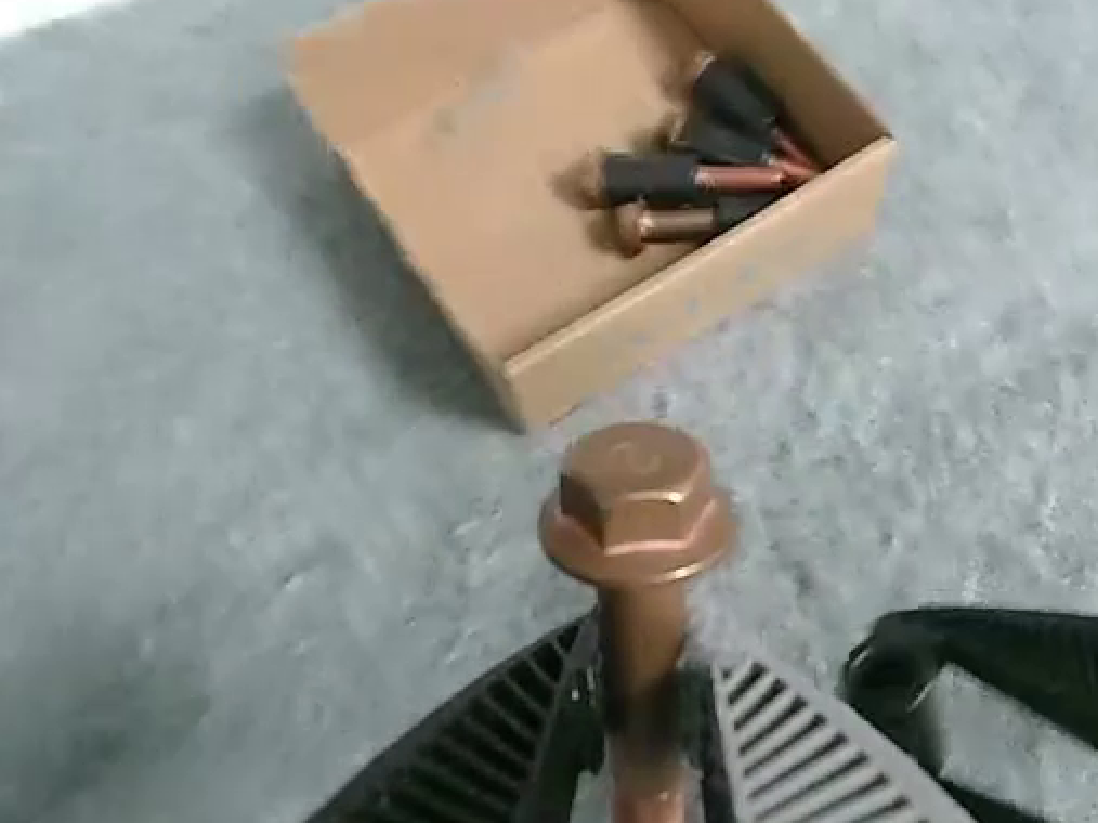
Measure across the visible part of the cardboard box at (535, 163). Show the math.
True span ≈ 15.6 cm
Edges: (402, 246), (778, 14)
Apparent span = √((778 − 402)² + (246 − 14)²) = 442 px
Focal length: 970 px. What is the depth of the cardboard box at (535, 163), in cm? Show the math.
Depth = focal length × true span ÷ apparent span = 970 × 15.6 ÷ 442 = 34.2 cm
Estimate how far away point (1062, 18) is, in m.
0.388
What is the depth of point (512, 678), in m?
0.115
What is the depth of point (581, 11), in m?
0.387
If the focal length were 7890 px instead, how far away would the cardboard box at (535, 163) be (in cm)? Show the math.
Depth = focal length × true span ÷ apparent span = 7890 × 15.6 ÷ 442 = 278.5 cm
